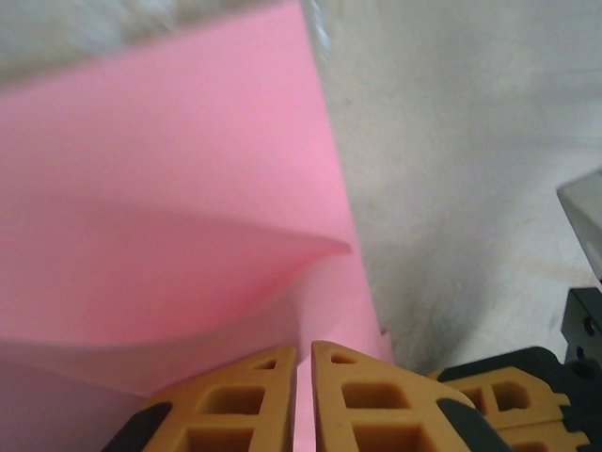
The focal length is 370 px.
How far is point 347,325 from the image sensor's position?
11.0cm

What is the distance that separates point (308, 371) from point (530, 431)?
0.066m

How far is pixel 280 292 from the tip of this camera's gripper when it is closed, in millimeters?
19

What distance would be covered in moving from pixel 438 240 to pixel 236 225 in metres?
0.090

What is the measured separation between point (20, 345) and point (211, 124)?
48 mm

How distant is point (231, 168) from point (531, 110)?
0.559ft

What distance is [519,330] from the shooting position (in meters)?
0.230

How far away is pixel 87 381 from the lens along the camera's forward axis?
63mm

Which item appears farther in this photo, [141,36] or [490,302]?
[490,302]

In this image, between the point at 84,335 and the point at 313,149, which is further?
the point at 313,149

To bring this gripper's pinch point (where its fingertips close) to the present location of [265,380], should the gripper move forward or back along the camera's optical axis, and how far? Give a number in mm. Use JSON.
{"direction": "back", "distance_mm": 22}

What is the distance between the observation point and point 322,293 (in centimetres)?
10.0

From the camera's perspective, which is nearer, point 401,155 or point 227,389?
point 227,389

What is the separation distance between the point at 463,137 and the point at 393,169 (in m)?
0.044

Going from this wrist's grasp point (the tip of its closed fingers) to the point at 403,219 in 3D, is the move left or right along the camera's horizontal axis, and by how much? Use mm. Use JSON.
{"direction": "right", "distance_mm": 34}

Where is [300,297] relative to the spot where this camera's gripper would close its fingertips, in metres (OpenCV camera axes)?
(0.000, -0.015, 0.001)

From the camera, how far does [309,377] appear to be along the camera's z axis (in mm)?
101

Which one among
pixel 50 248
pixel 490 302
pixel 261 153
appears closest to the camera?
pixel 50 248

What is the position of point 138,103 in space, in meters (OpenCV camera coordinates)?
(-0.026, -0.020, 0.061)

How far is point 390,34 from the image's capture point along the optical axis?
0.325 feet

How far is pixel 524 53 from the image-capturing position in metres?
0.160

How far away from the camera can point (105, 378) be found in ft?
0.214

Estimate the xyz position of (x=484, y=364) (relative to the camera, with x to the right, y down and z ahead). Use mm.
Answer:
(66, 50, 128)

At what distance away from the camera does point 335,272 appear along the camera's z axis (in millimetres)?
102

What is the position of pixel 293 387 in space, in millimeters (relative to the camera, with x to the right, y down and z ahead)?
(-1, 37, 83)

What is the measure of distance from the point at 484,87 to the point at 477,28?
2.2 centimetres

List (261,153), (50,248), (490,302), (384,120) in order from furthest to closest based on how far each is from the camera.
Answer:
1. (490,302)
2. (384,120)
3. (261,153)
4. (50,248)
